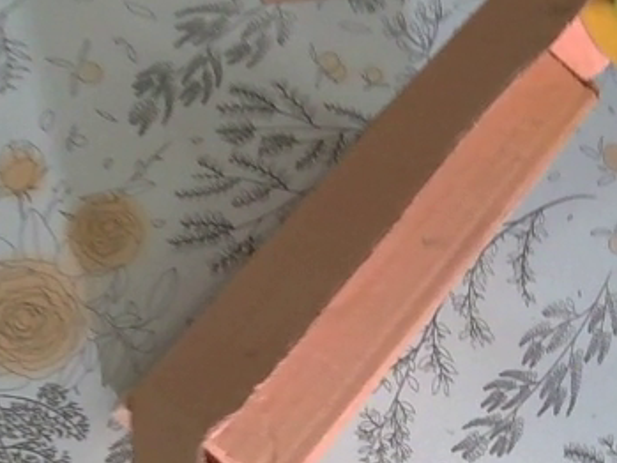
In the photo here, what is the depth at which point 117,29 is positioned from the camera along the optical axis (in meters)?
0.279

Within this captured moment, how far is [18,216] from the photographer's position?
247mm

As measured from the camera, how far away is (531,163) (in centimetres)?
18.9

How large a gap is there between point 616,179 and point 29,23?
26.3 centimetres

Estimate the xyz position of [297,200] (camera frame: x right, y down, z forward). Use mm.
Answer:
(-5, -12, 280)

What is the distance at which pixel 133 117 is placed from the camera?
27.0 cm

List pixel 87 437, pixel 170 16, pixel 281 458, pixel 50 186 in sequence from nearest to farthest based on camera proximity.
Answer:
pixel 281 458
pixel 87 437
pixel 50 186
pixel 170 16

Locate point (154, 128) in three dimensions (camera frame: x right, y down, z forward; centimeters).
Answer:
(-6.0, -4.0, 27.2)

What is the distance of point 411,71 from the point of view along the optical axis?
0.313 metres

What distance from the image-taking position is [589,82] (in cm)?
20.6

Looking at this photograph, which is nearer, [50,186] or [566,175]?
[50,186]

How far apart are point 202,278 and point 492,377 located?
0.410 feet

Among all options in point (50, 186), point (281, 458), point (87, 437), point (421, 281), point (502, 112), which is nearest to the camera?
point (281, 458)

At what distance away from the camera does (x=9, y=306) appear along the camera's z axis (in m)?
0.236

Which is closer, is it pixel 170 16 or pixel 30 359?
pixel 30 359

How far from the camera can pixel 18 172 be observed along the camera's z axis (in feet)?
0.825

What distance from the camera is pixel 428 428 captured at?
26.8 centimetres

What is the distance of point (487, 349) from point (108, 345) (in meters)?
0.152

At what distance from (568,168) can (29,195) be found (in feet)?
0.761

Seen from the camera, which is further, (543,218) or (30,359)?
(543,218)

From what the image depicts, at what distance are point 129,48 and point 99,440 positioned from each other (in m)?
0.153

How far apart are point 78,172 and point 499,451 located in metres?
0.198

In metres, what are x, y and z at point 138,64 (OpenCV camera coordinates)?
(-0.067, -0.066, 0.278)
